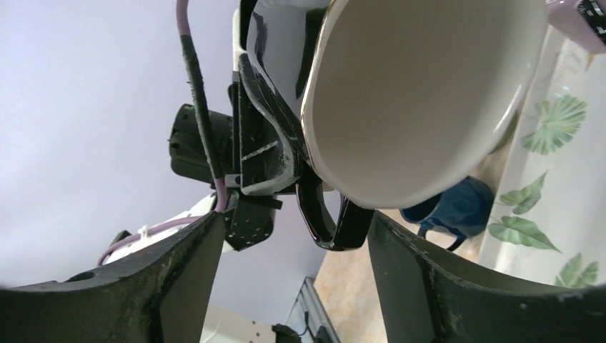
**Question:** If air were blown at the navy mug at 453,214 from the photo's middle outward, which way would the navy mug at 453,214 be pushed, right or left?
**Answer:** Right

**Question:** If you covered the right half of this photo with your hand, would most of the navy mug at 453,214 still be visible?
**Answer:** No

